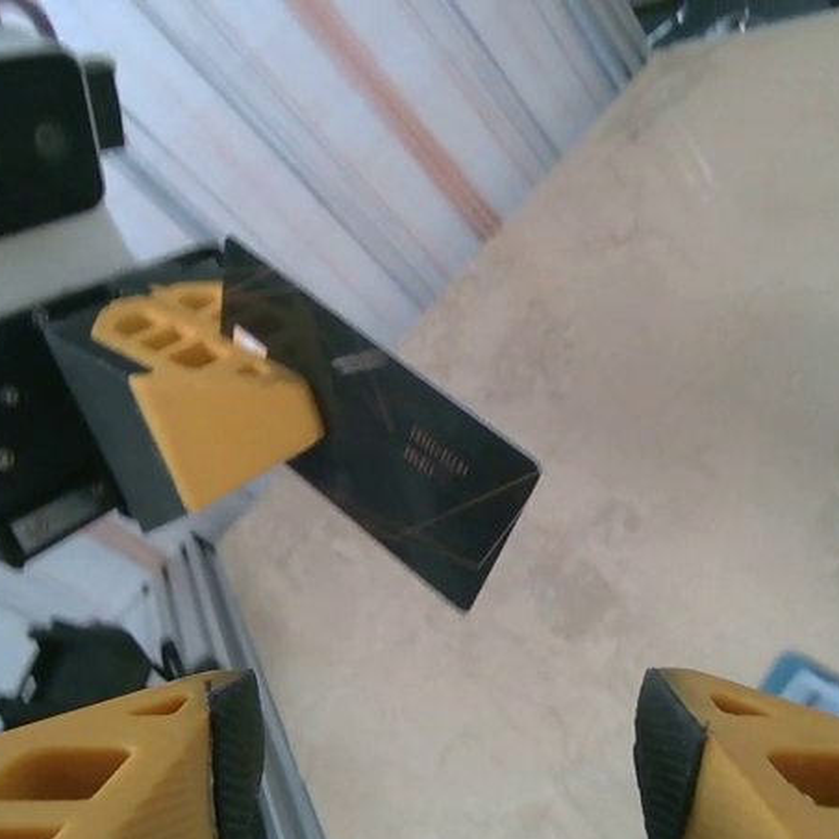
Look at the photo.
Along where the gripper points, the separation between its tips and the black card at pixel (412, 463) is 0.066 m.
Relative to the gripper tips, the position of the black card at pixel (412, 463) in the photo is higher.
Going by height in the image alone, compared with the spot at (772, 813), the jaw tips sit higher.
